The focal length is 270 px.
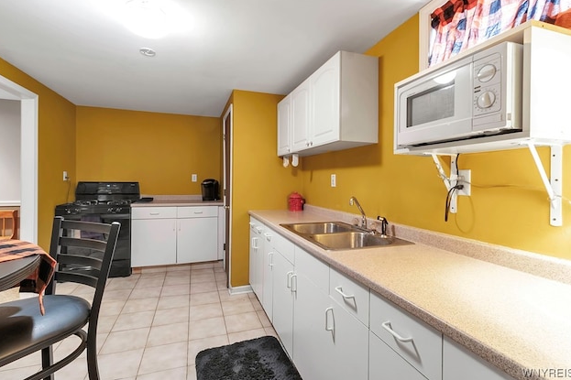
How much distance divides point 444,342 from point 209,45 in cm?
219

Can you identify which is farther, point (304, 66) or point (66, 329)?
point (304, 66)

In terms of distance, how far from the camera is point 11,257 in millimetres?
1044

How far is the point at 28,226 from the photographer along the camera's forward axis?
271 centimetres

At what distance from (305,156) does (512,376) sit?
8.66ft

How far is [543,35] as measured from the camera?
827 mm

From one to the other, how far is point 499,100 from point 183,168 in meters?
4.07

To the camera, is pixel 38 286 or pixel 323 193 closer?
pixel 38 286

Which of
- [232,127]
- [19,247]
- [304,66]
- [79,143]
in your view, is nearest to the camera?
[19,247]

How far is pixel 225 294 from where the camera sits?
9.70ft

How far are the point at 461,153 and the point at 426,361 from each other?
0.97 metres

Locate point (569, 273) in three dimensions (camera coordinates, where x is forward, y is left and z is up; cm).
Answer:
(93, -96, -28)

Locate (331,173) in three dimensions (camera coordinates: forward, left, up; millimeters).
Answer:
(2595, -434, 158)

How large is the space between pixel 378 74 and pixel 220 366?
225cm

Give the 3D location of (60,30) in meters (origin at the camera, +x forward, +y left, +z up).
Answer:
(1.83, 1.52, 1.08)

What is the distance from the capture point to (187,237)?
3666mm

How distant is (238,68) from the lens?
7.88 ft

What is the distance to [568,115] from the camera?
858 mm

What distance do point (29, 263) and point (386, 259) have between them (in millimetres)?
1402

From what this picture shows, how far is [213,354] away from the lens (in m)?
1.88

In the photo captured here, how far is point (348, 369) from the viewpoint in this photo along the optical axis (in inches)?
44.1

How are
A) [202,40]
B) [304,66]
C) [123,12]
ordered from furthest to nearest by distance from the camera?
[304,66], [202,40], [123,12]

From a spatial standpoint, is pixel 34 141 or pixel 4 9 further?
pixel 34 141
